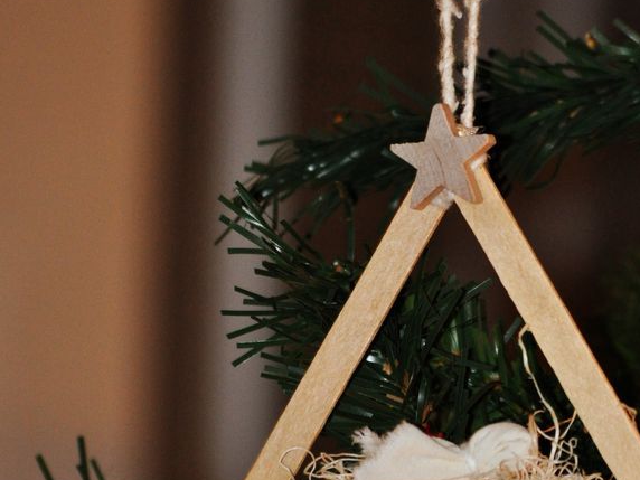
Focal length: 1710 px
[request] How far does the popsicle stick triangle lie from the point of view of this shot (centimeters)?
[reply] 39.2 cm
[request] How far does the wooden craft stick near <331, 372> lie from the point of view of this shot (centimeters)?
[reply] 40.8 cm
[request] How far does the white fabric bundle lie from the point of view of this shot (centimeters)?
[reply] 40.7 cm
